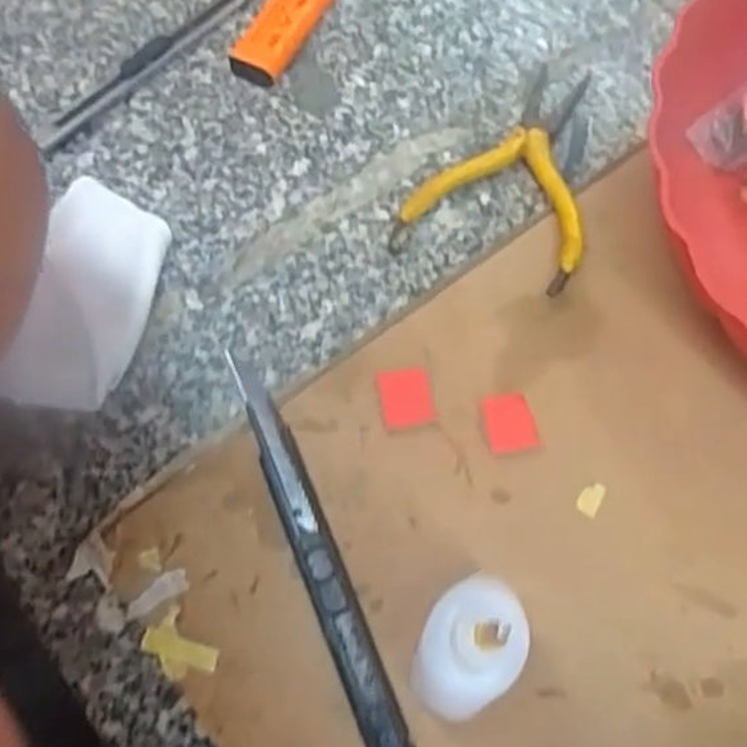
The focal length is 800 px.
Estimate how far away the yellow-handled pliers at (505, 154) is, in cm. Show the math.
Opposite edges: (390, 245), (587, 78)
Actual size across the line of sight ~ 11.2 cm
Size in the image = sqrt((587 - 390)**2 + (245 - 78)**2) = 258 px
Depth = focal length * actual size / size in the image = 800 * 11.2 / 258 = 34.7 cm
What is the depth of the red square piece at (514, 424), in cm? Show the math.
Opposite edges: (504, 394), (515, 455)
Actual size across the line of sight ~ 2.4 cm
Size in the image = sqrt((515 - 504)**2 + (455 - 394)**2) = 62 px
Depth = focal length * actual size / size in the image = 800 * 2.4 / 62 = 31.0 cm
